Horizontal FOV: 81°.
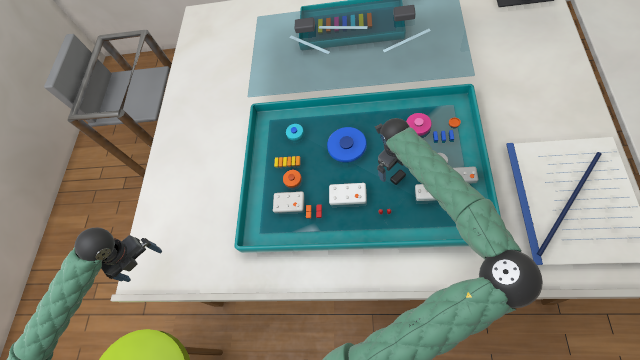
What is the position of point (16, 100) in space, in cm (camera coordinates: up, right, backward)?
(50.0, -191.0, -235.7)

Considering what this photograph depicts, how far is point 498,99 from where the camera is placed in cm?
152.2

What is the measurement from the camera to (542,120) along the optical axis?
145.0 centimetres

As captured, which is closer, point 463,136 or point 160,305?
point 463,136

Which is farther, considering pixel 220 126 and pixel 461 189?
pixel 220 126

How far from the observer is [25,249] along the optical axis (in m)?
2.359

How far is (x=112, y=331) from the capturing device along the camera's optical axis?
2128 mm

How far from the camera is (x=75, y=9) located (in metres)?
2.745

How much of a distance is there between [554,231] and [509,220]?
0.136 metres

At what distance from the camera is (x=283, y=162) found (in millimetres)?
1526

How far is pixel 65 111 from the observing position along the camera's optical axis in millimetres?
2726

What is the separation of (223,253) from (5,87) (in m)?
1.970

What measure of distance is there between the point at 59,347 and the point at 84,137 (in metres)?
1.468

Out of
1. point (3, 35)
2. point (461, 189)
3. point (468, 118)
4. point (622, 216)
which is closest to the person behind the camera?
point (461, 189)

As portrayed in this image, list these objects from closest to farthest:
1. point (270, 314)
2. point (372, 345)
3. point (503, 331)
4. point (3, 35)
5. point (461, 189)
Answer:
1. point (372, 345)
2. point (461, 189)
3. point (503, 331)
4. point (270, 314)
5. point (3, 35)

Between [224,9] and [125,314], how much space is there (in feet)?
5.946

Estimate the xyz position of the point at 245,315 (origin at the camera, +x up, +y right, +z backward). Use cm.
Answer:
(-74.0, -40.7, -204.5)

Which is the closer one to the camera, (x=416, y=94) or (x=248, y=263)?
(x=248, y=263)

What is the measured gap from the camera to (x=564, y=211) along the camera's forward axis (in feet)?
4.136

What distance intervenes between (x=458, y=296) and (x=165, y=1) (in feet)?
9.181

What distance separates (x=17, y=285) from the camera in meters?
2.295

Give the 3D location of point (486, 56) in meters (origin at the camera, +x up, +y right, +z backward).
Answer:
(0.536, 0.722, -1.624)

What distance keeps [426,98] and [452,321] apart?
104.2 cm
